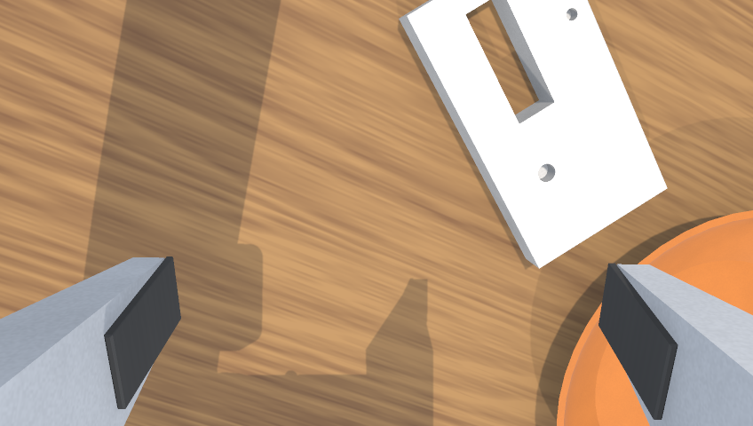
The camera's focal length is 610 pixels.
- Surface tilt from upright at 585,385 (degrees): 58 deg
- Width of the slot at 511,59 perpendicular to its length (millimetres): 18 mm
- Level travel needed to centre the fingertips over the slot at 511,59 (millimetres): 94 mm
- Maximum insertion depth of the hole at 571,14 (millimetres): 6 mm
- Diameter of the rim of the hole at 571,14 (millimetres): 5 mm
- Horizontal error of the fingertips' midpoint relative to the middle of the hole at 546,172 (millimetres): 100 mm
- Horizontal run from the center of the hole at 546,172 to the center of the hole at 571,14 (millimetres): 69 mm
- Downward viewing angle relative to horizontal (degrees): 73 deg
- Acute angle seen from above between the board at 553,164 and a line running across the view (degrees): 60 deg
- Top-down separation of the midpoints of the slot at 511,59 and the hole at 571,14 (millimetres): 32 mm
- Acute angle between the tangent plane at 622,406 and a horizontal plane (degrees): 0 deg
